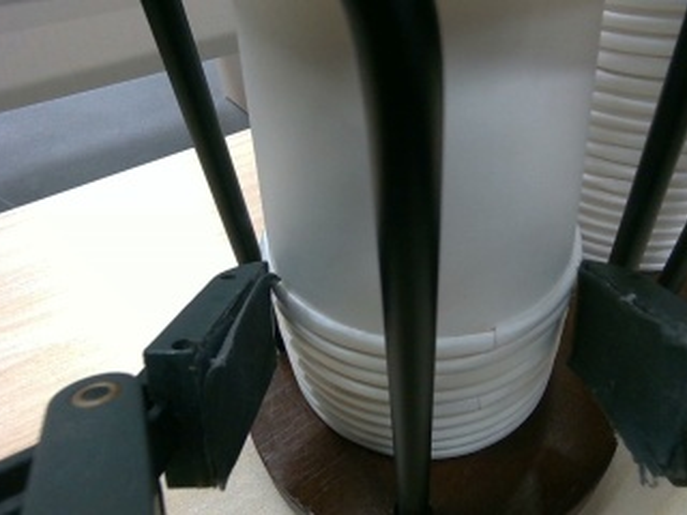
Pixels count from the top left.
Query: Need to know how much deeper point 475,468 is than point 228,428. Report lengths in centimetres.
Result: 3 centimeters
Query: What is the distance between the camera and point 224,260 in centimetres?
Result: 19 centimeters
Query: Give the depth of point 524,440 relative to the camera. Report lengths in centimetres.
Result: 11 centimeters
